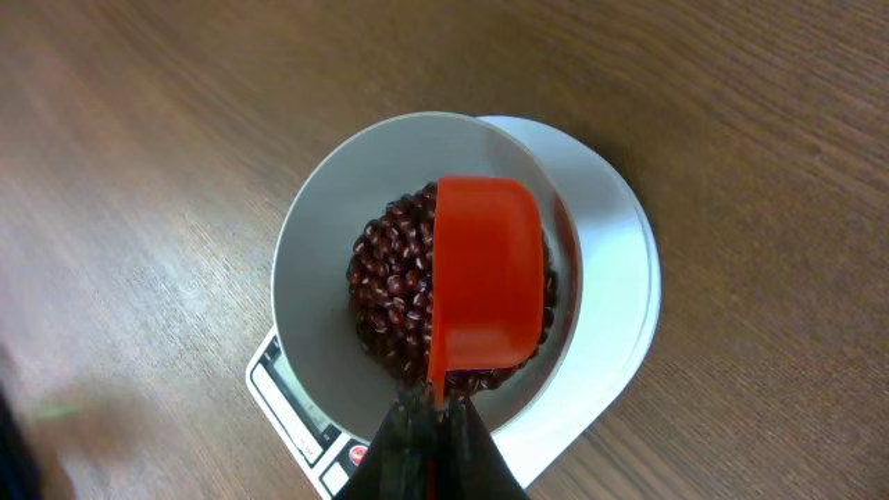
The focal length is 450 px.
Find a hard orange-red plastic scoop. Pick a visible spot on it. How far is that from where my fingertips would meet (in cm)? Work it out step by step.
Where the fingertips would meet: at (439, 414), depth ≈ 9.5 cm
Hard orange-red plastic scoop: at (486, 238), depth ≈ 11.4 cm
Ahead = object depth - fingertip depth = 11.4 - 9.5 = 1.9 cm
Right of the fingertips ≈ 1.2 cm
Down from the fingertips ≈ -3.8 cm
Straight-line distance = sqrt(ahead^2 + right^2 + down^2) = sqrt(1.9^2 + 1.2^2 + (-3.8)^2) = 4.4 cm
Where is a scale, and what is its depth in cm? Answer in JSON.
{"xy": [606, 349], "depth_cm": 17.6}
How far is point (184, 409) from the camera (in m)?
0.31
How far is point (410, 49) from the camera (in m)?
0.28
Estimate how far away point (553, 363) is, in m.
0.14
